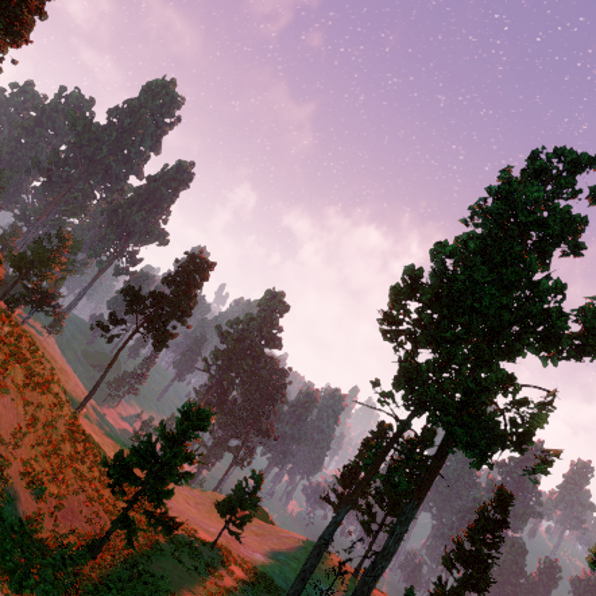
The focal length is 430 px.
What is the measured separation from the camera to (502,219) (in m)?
35.2

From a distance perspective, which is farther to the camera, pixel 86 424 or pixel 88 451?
pixel 86 424

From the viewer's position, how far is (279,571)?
36.1 metres

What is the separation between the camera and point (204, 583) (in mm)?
23933

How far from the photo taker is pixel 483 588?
36761mm

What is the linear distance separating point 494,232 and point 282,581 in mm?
31677

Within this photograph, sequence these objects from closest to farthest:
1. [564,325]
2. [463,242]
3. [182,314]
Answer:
[564,325] < [463,242] < [182,314]

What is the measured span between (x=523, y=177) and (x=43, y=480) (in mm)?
41763

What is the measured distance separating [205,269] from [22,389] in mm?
36458

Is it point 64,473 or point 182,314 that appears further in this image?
point 182,314

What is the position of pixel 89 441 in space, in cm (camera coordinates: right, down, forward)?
(-1390, 960, 2844)

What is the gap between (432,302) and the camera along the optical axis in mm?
32566

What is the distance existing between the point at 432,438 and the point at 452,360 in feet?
60.0

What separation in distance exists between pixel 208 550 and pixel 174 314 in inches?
1219

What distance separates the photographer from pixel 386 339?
110ft

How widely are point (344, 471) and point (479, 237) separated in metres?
35.1

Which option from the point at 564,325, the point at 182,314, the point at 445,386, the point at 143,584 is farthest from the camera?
the point at 182,314

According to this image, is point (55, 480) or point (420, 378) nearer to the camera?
point (55, 480)

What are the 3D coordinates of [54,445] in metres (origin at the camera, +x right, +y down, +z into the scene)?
(-12.82, 7.79, 22.40)

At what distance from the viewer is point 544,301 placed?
29.3 meters

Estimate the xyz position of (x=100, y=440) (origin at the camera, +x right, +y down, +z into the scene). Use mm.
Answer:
(-17646, 12732, 38077)

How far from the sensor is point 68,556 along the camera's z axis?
62.9ft

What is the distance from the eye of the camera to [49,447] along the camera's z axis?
22085 millimetres
